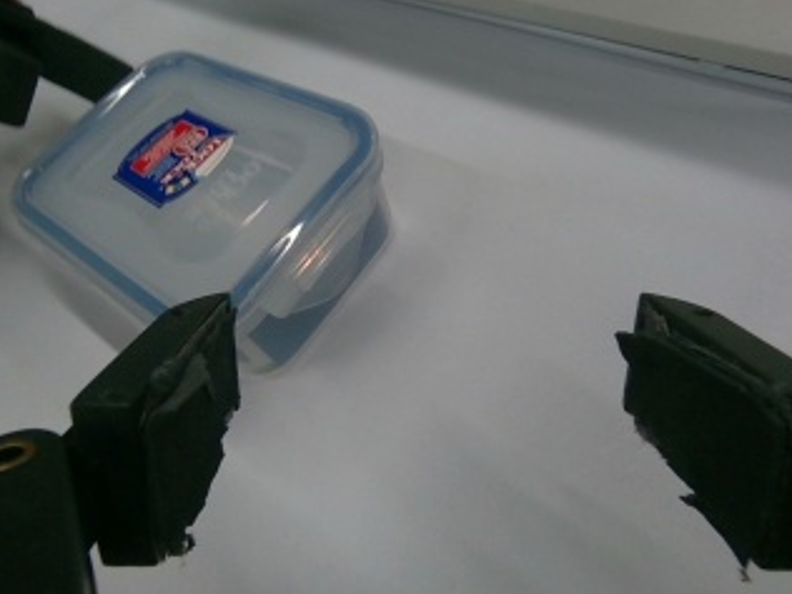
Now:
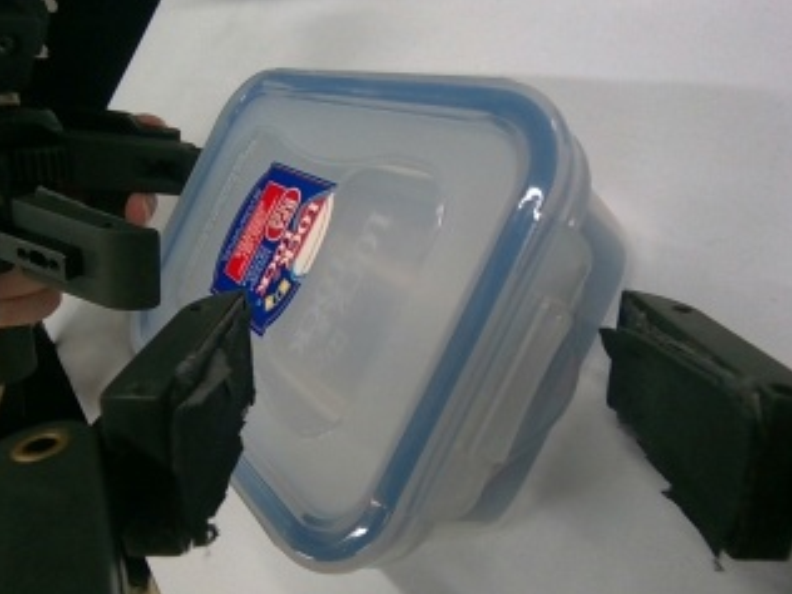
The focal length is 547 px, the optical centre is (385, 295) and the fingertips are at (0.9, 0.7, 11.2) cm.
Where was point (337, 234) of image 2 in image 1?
[232, 158]
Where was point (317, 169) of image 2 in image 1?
[221, 120]
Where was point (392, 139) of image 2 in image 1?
[279, 118]
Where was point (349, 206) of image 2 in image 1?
[242, 147]
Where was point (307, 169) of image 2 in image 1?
[213, 119]
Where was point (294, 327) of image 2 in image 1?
[189, 204]
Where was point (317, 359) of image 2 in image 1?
[203, 224]
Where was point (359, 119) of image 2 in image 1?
[258, 101]
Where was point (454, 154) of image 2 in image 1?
[317, 135]
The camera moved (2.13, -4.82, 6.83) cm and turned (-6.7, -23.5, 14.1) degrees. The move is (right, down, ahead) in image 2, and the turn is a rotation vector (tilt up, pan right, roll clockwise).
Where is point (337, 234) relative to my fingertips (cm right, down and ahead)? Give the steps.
Match in image 1: (232, 158)
Lens distortion: small
With the camera's turn undone = (232, 158) rotated by (6.7, 23.5, -14.1) degrees = (421, 109)
Shift in y = 109 − 234 = -125 px
Pixels from centre = 109 − 295 = -186 px
Depth = (focal length × move down − pixels from centre × move ahead) ÷ shift = (547 × (-4.82) − (-186) × 6.83) ÷ (-125) = (-2636.54 − (-1270.38)) ÷ (-125) = -1366.16 ÷ (-125) = 10.9 cm
Right of the camera = (x − centre x) × depth ÷ focal length = (337 − 385) × 10.9 ÷ 547 = -1.0 cm
Down from the camera = (y − centre y) × depth ÷ focal length = (234 − 295) × 10.9 ÷ 547 = -1.2 cm
Offset = (right, down, depth) − fingertips = (-1.0, -1.2, 10.9) − (0.9, 0.7, 11.2) = (-1.9, -1.9, -0.3) cm
Would closing now pinch that exact spot? no
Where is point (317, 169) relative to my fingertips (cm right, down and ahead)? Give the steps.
Match in image 1: (221, 120)
Lens distortion: small
With the camera's turn undone = (221, 120) rotated by (6.7, 23.5, -14.1) degrees = (401, 76)
Shift in y = 76 − 169 = -93 px
Pixels from centre = 76 − 295 = -219 px
Depth = (focal length × move down − pixels from centre × move ahead) ÷ shift = (547 × (-4.82) − (-219) × 6.83) ÷ (-93) = (-2636.54 − (-1495.77)) ÷ (-93) = -1140.77 ÷ (-93) = 12.3 cm
Right of the camera = (x − centre x) × depth ÷ focal length = (317 − 385) × 12.3 ÷ 547 = -1.5 cm
Down from the camera = (y − centre y) × depth ÷ focal length = (169 − 295) × 12.3 ÷ 547 = -2.8 cm
Offset = (right, down, depth) − fingertips = (-1.5, -2.8, 12.3) − (0.9, 0.7, 11.2) = (-2.4, -3.5, 1.1) cm
Would closing now pinch that exact spot? no
